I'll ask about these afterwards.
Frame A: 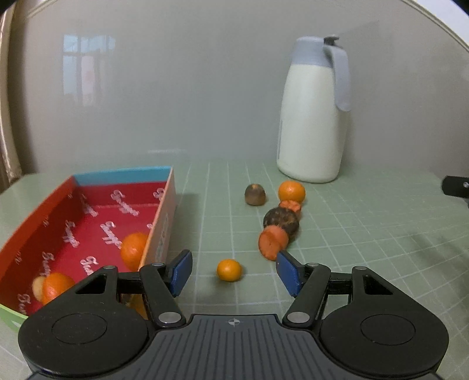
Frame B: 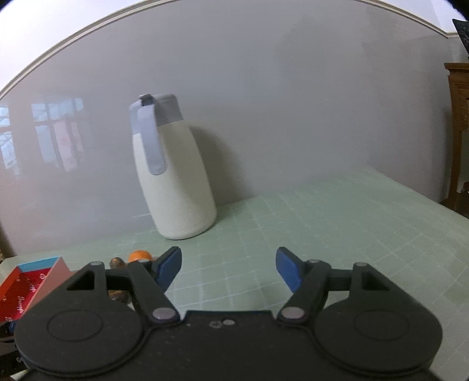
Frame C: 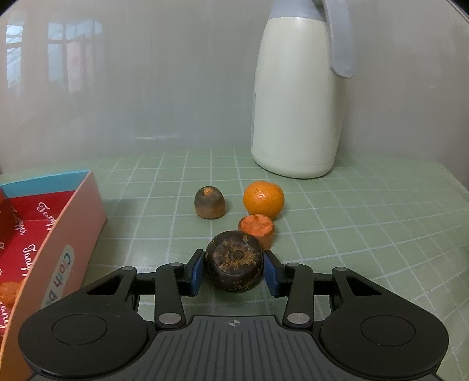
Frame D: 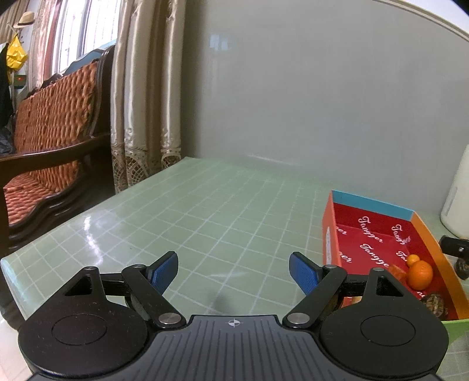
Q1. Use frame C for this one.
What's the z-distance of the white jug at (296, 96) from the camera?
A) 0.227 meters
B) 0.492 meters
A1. A

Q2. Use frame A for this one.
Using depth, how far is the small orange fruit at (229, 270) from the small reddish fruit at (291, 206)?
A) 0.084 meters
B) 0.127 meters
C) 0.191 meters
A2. B

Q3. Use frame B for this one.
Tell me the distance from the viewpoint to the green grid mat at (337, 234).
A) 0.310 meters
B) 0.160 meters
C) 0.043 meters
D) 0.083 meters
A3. A

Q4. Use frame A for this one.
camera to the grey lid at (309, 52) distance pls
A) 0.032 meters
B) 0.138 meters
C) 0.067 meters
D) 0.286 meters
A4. D

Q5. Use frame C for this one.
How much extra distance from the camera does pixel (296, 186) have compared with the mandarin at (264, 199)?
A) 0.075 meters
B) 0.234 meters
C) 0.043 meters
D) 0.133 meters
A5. A

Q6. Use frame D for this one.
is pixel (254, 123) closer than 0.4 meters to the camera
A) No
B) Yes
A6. A

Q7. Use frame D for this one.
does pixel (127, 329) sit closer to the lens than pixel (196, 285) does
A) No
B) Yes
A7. B

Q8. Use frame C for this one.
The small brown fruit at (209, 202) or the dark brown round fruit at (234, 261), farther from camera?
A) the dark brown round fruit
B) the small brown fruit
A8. B

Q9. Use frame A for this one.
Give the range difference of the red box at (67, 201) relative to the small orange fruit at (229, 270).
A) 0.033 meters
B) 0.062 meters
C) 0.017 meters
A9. B

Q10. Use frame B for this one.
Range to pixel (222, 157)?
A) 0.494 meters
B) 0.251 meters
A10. A

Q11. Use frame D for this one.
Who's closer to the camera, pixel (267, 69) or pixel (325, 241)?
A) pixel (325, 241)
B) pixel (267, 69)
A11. A

